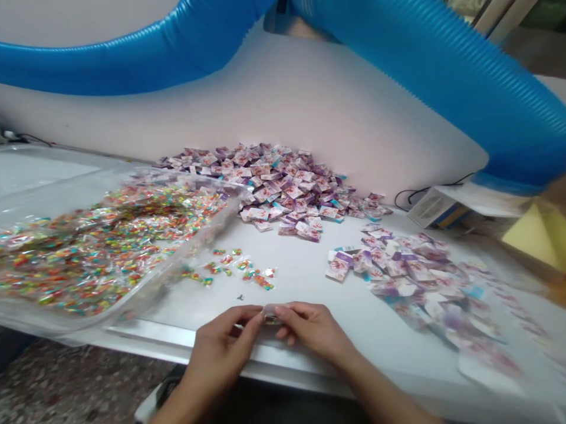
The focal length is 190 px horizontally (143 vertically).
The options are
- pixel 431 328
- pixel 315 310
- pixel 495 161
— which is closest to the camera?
pixel 315 310

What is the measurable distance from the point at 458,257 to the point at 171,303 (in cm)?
77.7

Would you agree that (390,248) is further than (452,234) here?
No

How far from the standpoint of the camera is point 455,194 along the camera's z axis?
1.924 feet

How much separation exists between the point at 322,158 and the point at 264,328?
708 millimetres

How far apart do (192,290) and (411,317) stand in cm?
42.0

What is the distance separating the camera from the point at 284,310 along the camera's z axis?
0.907 ft

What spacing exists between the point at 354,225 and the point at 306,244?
0.735 feet

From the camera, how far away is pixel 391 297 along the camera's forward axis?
0.38m

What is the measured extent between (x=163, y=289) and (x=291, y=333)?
0.24 m

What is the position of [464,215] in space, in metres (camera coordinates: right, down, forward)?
(0.658, 0.018, 0.661)

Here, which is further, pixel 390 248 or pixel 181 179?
pixel 181 179

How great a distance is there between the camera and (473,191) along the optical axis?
547 mm

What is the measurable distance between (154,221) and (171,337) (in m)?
0.32

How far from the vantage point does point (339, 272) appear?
0.42m

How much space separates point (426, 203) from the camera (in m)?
0.69

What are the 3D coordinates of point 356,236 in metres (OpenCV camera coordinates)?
(0.228, 0.101, 0.576)

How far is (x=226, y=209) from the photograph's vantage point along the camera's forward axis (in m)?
0.48

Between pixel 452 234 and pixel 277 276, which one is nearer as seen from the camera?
pixel 277 276

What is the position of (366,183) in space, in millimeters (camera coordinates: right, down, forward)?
(357, -159, 795)

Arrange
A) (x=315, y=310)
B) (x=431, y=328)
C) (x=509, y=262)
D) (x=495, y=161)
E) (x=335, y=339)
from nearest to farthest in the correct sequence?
(x=335, y=339) → (x=315, y=310) → (x=431, y=328) → (x=495, y=161) → (x=509, y=262)

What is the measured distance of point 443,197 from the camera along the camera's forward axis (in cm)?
63.8

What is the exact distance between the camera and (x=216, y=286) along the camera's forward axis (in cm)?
36.7
